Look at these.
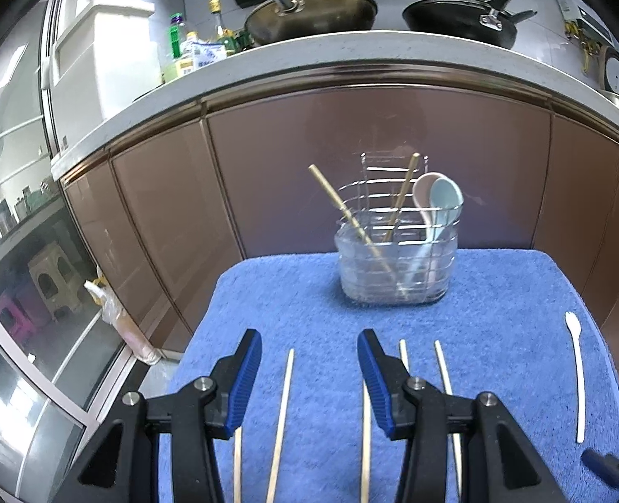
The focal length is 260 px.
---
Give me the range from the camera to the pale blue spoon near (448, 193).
9.5 inches
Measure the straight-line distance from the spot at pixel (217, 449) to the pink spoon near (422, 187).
13.9 inches
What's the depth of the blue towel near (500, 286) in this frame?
11.3 inches
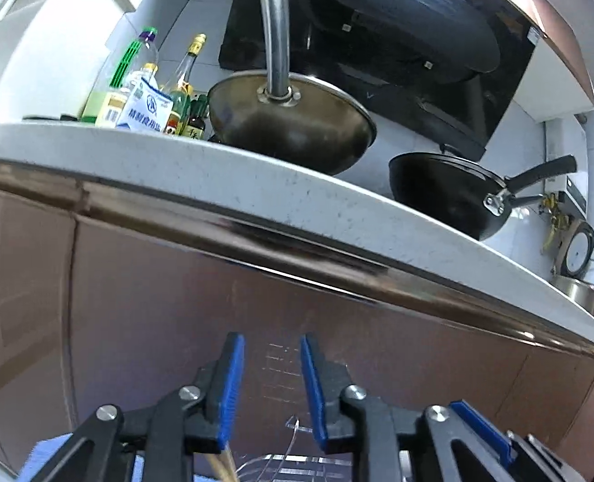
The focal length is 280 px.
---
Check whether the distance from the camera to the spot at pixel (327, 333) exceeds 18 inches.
No
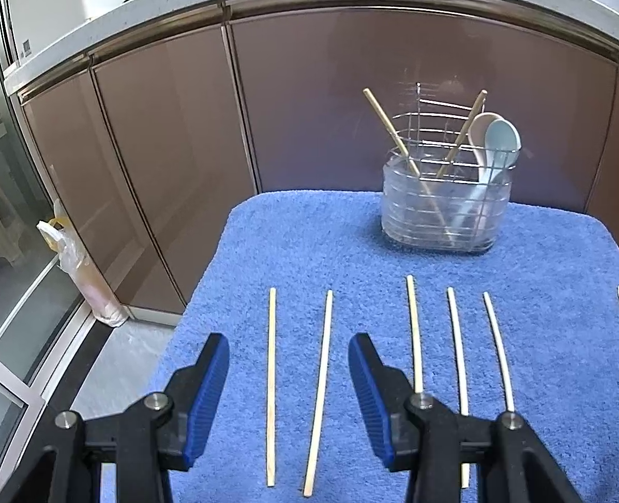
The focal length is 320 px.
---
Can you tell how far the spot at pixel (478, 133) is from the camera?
11.4 inches
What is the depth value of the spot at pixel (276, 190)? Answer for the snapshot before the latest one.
8.0 inches
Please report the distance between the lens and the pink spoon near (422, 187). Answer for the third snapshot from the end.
10.4 inches
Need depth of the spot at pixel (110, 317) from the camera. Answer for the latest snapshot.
34.2 inches
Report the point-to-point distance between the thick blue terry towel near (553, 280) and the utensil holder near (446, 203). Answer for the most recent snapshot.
6.6 inches
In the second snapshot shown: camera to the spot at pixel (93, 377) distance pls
8.0 inches
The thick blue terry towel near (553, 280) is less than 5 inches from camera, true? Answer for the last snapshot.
No
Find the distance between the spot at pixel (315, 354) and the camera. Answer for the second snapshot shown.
4.1 inches
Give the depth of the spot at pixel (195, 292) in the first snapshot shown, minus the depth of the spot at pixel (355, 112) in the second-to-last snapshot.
6.0 inches
